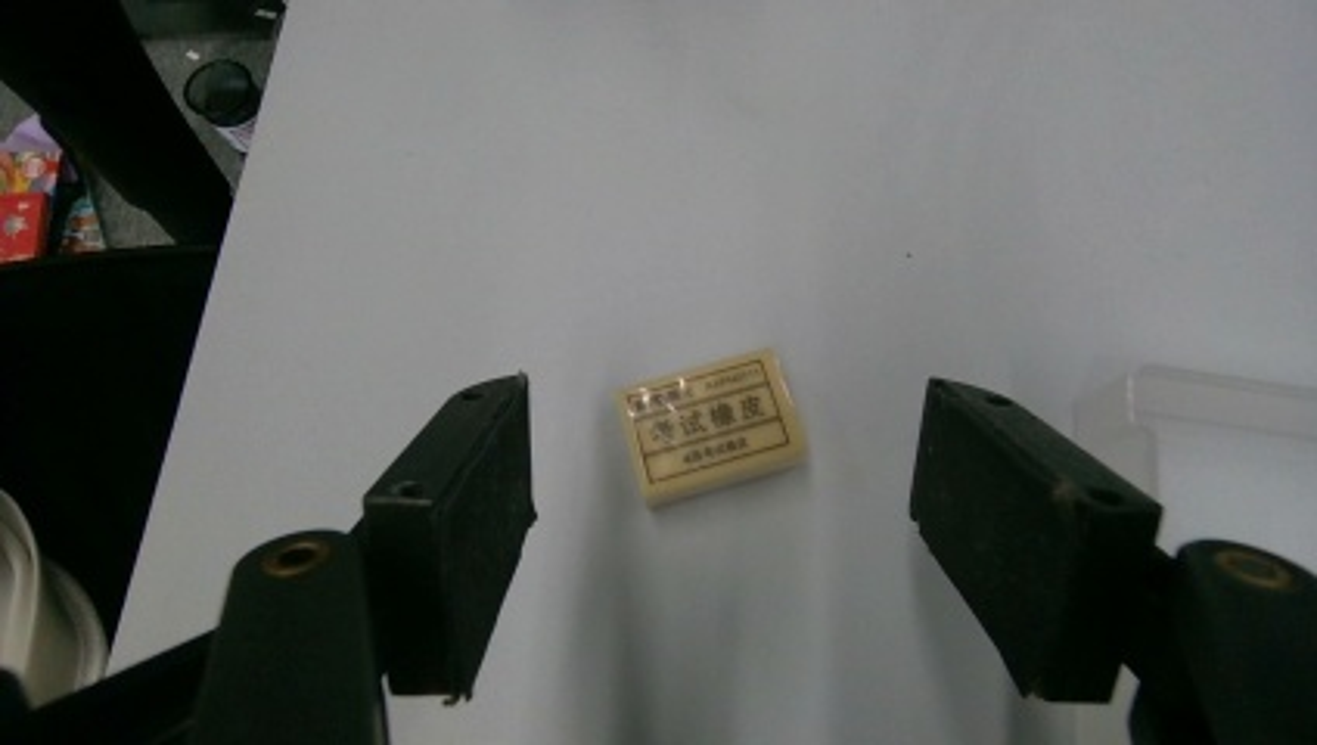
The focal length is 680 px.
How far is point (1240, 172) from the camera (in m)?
0.153
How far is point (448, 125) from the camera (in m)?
0.168
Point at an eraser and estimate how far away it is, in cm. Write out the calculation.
Position in the image: (712, 426)
Edges: (632, 449), (793, 403)
Span in the image = √((793 − 632)² + (449 − 403)²) = 167 px
Real span ≈ 3.2 cm
Distance = focal length × real span / span in the image = 680 × 3.2 / 167 = 13.0 cm
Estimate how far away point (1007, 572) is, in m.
0.078
